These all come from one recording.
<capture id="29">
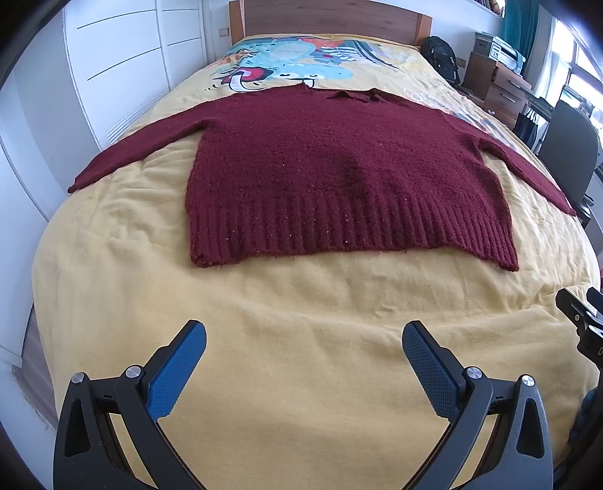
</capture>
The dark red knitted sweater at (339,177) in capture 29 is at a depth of two hundred seventy-one millimetres.
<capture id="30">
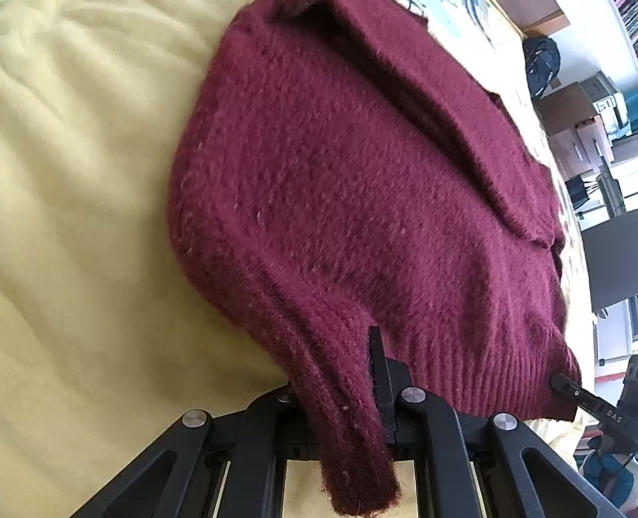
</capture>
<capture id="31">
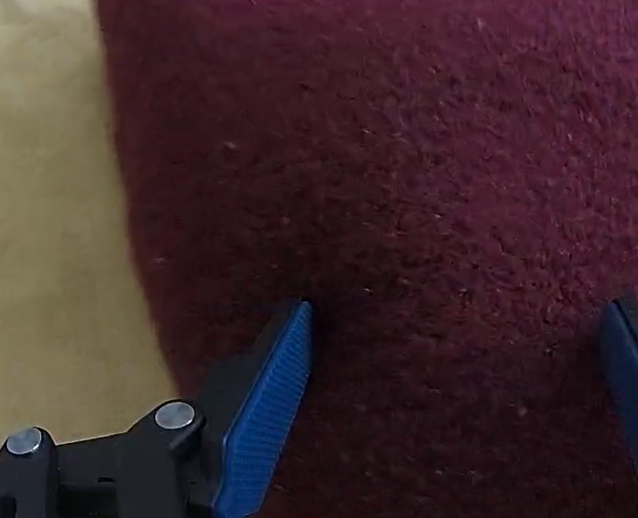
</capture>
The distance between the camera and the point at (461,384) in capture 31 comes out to one hundred seventeen millimetres.
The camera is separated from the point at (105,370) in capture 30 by ninety-seven millimetres.
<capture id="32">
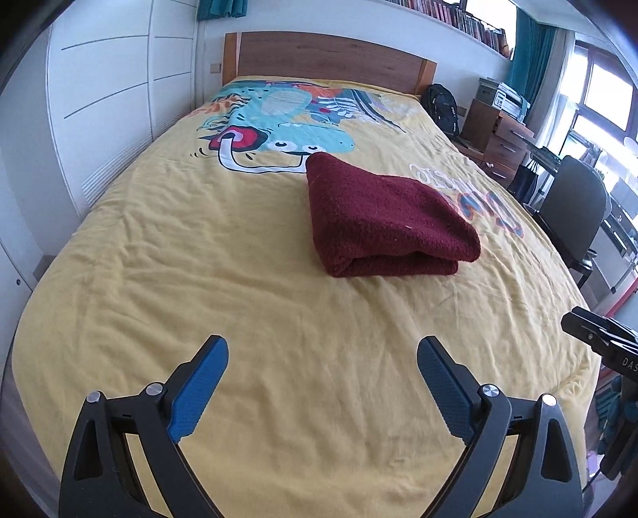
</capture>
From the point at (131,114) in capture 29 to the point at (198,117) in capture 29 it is nine hundred twenty millimetres.
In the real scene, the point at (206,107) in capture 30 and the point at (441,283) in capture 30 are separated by one hundred sixty-five millimetres, point to point.
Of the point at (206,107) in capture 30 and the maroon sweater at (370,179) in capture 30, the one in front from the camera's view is the point at (206,107) in capture 30.
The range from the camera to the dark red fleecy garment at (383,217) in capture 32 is three hundred twelve millimetres.
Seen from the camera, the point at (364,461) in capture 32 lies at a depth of one hundred eighty-seven millimetres.
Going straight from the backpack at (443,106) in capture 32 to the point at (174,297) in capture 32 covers two thousand twelve millimetres.
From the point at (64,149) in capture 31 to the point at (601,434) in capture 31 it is one hundred ninety-seven millimetres.
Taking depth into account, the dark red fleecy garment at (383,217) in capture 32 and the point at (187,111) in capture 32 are one thousand nine hundred eighty-two millimetres apart.
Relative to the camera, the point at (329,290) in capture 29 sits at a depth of two hundred five millimetres.
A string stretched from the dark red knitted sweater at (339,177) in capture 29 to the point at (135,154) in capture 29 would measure four hundred five millimetres.
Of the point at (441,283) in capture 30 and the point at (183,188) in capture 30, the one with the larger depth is the point at (441,283) in capture 30.
